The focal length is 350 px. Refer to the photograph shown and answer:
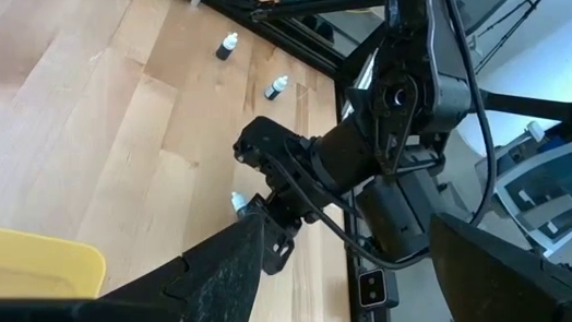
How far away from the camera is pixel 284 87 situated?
2.056 feet

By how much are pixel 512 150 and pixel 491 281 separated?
209.9 cm

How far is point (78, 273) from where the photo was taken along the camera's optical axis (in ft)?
1.04

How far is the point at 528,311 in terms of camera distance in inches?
2.40

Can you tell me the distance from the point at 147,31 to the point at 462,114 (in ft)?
1.43

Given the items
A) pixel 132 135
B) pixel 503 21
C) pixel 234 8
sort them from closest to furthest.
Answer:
pixel 132 135 → pixel 234 8 → pixel 503 21

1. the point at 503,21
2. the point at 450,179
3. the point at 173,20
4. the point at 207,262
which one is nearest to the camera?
the point at 207,262

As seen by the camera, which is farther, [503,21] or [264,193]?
[503,21]

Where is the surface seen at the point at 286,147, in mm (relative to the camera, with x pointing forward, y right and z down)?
(333, 1, -12)

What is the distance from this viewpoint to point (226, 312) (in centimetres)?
7.1

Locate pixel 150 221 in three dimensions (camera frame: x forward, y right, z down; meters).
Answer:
(0.376, -0.140, 0.062)

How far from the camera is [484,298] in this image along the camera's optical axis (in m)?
0.07

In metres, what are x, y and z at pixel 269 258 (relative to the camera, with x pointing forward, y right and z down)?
(0.308, -0.014, 0.084)

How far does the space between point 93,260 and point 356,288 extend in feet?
1.05

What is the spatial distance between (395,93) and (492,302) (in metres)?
0.21

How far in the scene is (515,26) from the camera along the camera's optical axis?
9.704ft

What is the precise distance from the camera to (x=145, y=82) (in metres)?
0.46

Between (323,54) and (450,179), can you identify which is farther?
(450,179)

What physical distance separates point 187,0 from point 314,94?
0.27 meters

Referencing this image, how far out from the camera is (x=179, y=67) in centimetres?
50.8

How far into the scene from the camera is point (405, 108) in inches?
10.03

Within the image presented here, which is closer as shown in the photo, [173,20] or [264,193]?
[264,193]

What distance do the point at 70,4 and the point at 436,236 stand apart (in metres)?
0.52
